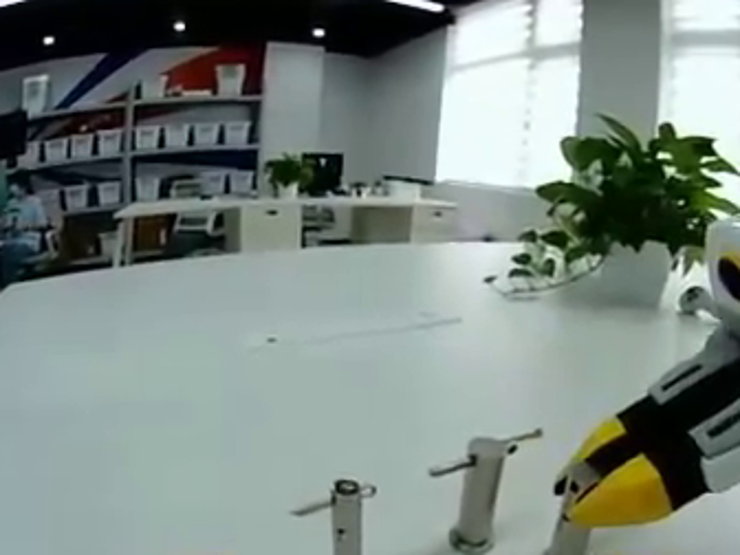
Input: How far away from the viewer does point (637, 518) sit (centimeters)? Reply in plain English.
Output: The camera sees point (637, 518) at a depth of 16 centimeters.
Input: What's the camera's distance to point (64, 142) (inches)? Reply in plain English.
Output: From the viewpoint of this photo, point (64, 142) is 169 inches away.
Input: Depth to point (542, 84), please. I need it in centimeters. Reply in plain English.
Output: The camera is separated from point (542, 84) by 330 centimeters.
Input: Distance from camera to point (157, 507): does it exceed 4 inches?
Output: Yes
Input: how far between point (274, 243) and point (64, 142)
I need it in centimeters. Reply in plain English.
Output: The actual distance between point (274, 243) and point (64, 142) is close to 333 centimeters.
